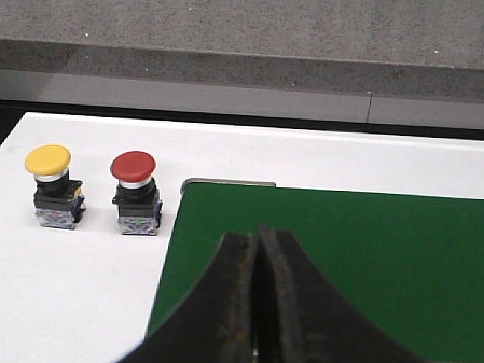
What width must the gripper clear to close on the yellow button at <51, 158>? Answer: 0.036m
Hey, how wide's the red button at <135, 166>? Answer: 0.038m
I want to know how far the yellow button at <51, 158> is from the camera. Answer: 0.465m
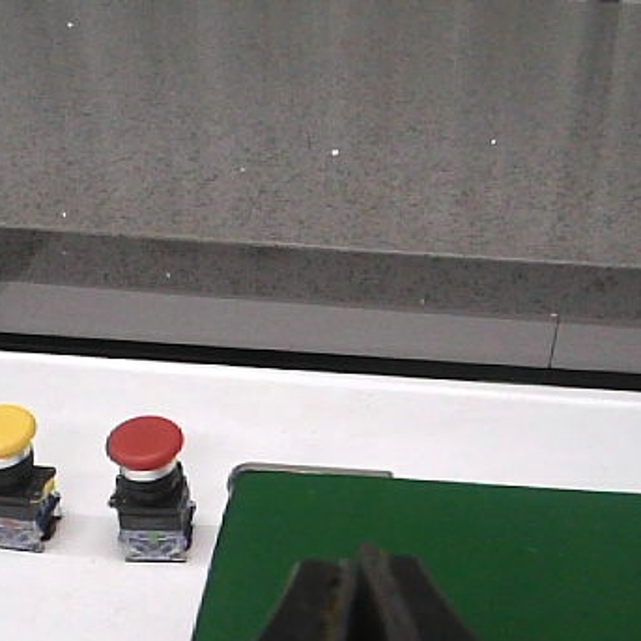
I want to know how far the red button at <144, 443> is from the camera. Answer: 0.460m
